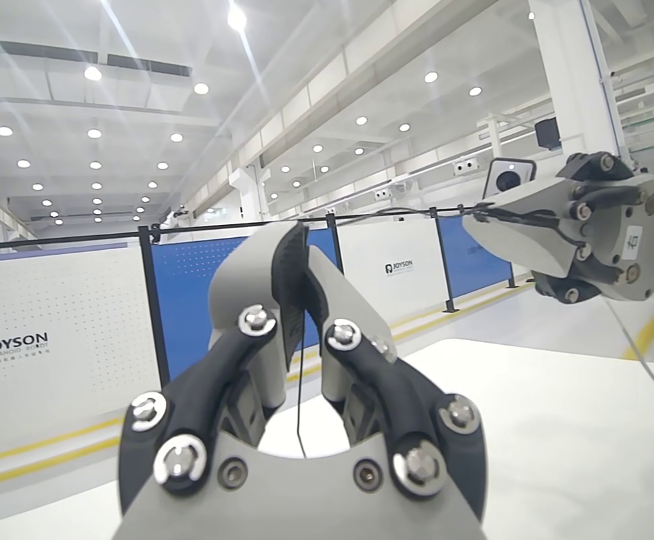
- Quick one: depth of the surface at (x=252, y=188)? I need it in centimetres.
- The surface at (x=252, y=188) sits about 638.9 cm away.
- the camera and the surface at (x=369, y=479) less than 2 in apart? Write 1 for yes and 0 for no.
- 0
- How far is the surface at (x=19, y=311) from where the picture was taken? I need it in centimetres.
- I'd estimate 152.9 cm.
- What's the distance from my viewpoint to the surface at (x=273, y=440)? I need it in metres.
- Somewhere near 0.520 m.
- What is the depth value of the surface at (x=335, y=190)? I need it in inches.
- Estimated at 287.5 in.
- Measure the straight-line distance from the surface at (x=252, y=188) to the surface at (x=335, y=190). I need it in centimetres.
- My estimate is 192.2 cm.
